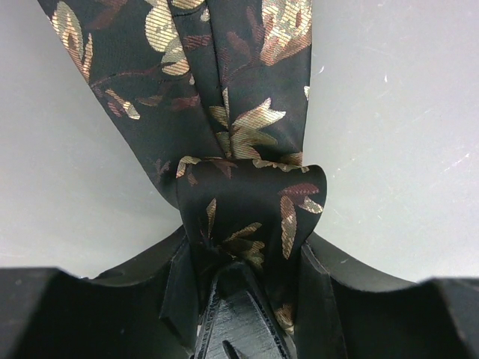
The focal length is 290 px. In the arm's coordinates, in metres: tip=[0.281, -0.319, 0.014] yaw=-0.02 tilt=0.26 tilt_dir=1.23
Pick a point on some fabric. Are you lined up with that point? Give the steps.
Fabric: at (200, 81)
Spot straight below the gripper: (245, 217)
Gap right in the picture ≈ -0.016 m
Gap up in the picture ≈ 0.071 m
Picture right, in the arm's axes = (cos(yaw), sin(yaw)) = (cos(-0.02), sin(-0.02)) = (1.000, -0.020)
Picture up, in the arm's axes = (-sin(yaw), cos(yaw)) = (0.020, 1.000)
Move = gap right × picture right + gap up × picture up = -0.016 × (1.000, -0.020) + 0.071 × (0.020, 1.000) = (-0.015, 0.071) m
New position = tip + move = (0.281, -0.319) + (-0.015, 0.071) = (0.266, -0.248) m
Distance to move = √((-0.015)² + 0.071²) = 0.073 m
Lined up (within 0.02 m)? 0.073 ≥ 0.02, so no
